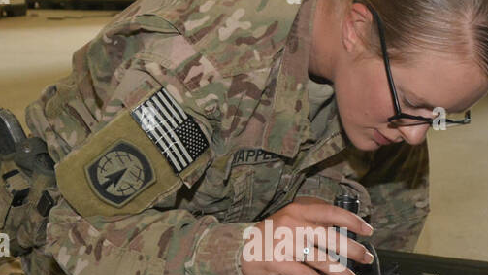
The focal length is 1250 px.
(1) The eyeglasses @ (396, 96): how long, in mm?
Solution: 155 mm
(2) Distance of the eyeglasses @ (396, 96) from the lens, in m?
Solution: 1.341 m
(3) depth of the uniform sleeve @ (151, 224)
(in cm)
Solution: 142.6 cm
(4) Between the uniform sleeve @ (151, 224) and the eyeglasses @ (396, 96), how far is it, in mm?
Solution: 315 mm
